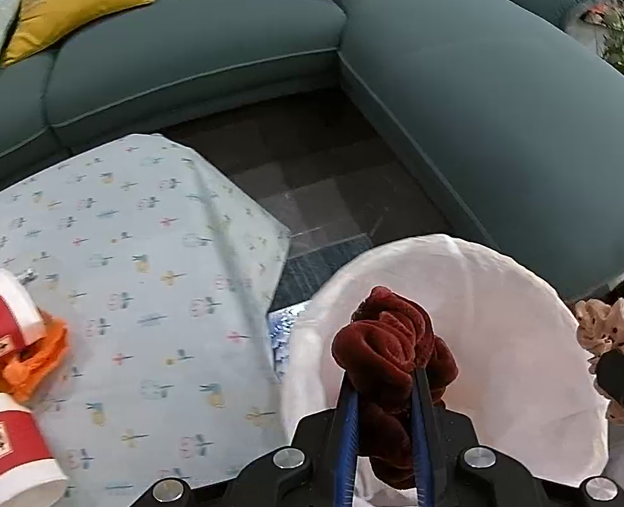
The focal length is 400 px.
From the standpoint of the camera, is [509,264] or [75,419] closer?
[75,419]

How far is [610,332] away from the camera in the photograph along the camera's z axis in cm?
13.8

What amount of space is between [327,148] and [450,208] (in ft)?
1.807

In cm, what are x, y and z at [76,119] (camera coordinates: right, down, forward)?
(-50.6, -28.0, 70.3)

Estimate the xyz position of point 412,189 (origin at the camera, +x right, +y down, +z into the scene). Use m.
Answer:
(0.258, -0.169, 1.009)

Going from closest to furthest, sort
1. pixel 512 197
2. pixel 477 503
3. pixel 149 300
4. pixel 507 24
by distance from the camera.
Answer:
1. pixel 477 503
2. pixel 149 300
3. pixel 512 197
4. pixel 507 24

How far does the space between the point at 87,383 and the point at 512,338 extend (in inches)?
14.97

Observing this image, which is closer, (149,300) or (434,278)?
(149,300)

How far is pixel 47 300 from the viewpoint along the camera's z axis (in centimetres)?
30.7

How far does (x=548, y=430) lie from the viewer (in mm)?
286

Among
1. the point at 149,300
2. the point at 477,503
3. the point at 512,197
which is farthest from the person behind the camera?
the point at 512,197

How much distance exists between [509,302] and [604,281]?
298 millimetres

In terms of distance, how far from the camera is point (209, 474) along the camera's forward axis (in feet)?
0.763

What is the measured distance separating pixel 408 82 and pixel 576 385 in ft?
1.921

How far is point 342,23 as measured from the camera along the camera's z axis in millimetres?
826

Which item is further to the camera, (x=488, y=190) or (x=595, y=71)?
(x=595, y=71)

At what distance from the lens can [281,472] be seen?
0.232 feet

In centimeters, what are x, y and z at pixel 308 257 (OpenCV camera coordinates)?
(-0.8, 0.8, 87.5)

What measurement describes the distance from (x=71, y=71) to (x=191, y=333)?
73.4 centimetres

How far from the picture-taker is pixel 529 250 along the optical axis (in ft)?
1.602

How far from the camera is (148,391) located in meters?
0.265

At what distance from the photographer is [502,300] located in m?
0.333

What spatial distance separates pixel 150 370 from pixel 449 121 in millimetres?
555
